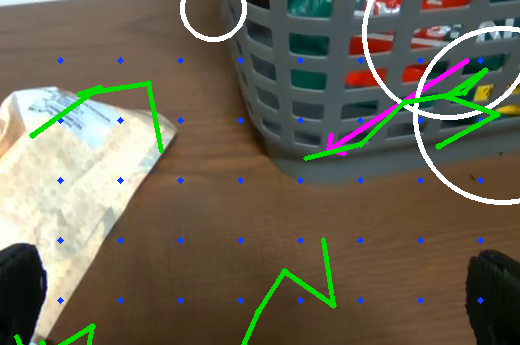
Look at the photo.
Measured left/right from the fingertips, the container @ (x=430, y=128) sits 11.1cm right.
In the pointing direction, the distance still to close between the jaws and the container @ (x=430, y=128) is 17.7cm.
